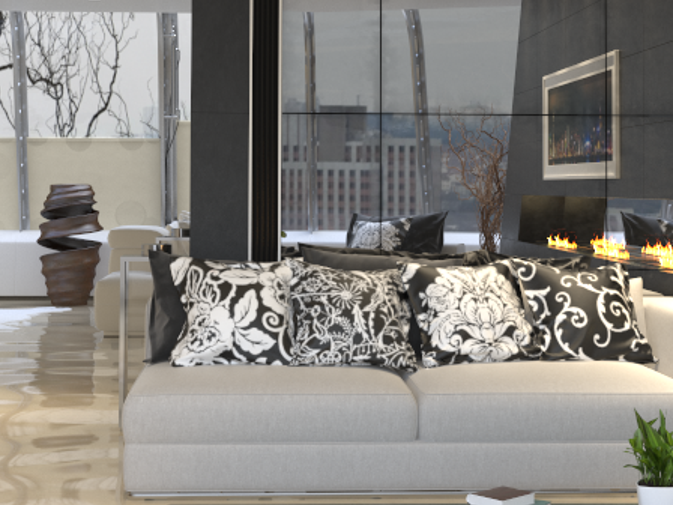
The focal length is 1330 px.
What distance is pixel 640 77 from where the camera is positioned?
6726mm

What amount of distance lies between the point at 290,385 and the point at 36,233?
9439mm

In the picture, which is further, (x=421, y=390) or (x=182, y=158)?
(x=182, y=158)

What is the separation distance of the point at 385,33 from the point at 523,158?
36.9 inches

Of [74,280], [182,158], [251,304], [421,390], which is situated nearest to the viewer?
[421,390]

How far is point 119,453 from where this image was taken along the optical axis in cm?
621

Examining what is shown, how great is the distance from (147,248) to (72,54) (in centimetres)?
780

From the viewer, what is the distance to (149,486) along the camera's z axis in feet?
17.3

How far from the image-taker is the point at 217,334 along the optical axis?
5.78 meters

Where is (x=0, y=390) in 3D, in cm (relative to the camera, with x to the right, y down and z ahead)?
(-201, 82, 805)

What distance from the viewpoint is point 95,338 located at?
35.1ft

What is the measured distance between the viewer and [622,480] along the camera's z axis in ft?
17.7

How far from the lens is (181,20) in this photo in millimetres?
13886

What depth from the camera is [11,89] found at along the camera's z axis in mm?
14106

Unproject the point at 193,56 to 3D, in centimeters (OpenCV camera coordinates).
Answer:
(-72, -98, 658)

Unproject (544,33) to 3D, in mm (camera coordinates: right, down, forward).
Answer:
(1053, -1105, 6683)

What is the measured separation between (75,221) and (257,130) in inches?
281

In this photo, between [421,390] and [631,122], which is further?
[631,122]

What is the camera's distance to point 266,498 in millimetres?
5326

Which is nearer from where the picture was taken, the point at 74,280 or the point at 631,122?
the point at 631,122

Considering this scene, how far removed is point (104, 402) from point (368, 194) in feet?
6.89

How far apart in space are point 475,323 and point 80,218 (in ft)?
26.8

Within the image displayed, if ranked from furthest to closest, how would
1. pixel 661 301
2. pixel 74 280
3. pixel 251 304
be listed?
pixel 74 280 > pixel 661 301 > pixel 251 304
